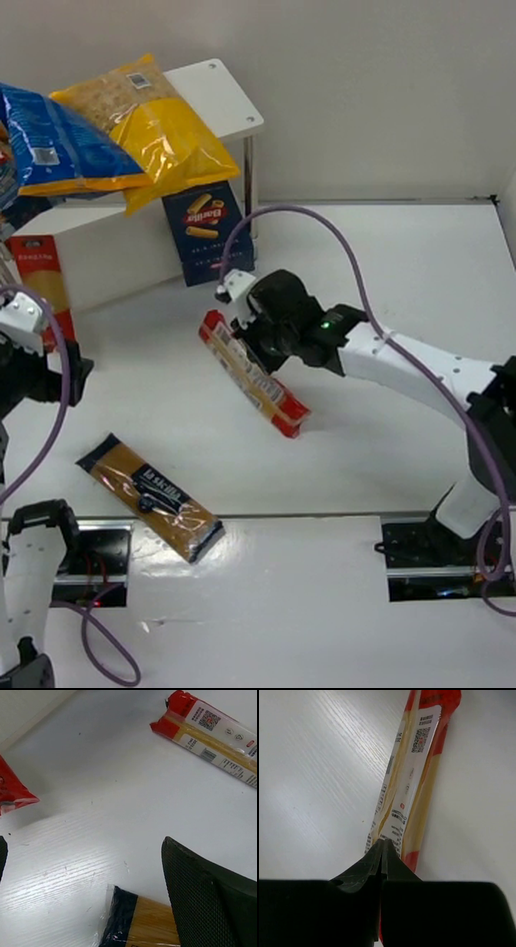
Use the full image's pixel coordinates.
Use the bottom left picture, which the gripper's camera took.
| TCP lateral offset to the dark label at (119, 921) | right: 0.040 m |
| remaining gripper advance to the dark label at (119, 921) | 0.027 m |
